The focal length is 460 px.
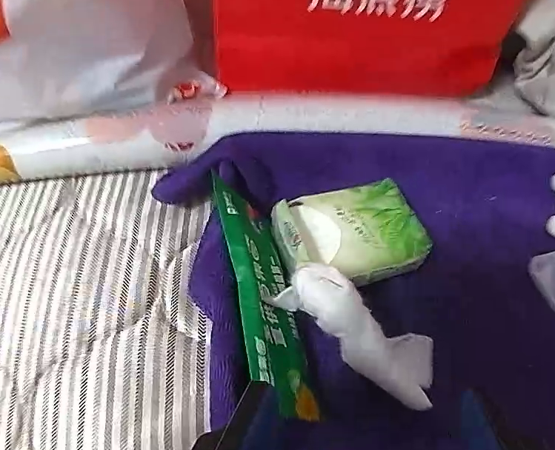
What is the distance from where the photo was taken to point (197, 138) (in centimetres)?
27.5

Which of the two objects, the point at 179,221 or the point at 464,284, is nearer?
the point at 464,284

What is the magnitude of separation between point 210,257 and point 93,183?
0.130 meters

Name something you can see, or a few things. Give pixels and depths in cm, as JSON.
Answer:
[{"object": "long green packet", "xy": [258, 296], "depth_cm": 19.9}, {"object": "purple towel", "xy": [489, 236], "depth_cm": 26.8}, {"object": "white glove", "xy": [370, 333], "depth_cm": 18.9}, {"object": "green tissue pack", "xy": [351, 232], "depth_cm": 23.2}]

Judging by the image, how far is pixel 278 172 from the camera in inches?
10.73

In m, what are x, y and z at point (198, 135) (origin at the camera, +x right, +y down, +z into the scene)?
(-0.050, -0.055, 0.275)

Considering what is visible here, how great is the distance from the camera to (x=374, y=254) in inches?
9.02

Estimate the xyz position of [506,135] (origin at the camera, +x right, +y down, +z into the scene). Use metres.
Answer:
(0.156, -0.067, 0.285)

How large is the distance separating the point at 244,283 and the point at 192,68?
20.8cm

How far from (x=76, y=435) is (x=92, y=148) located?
0.171m

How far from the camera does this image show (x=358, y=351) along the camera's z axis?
0.189 meters

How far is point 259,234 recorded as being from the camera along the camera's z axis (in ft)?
0.764

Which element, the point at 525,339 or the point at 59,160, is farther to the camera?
the point at 59,160

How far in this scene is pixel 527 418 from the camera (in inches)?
7.64

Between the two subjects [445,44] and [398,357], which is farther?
[445,44]

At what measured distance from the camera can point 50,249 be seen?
0.264 metres

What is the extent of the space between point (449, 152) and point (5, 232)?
30.1 cm

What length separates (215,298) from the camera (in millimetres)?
204
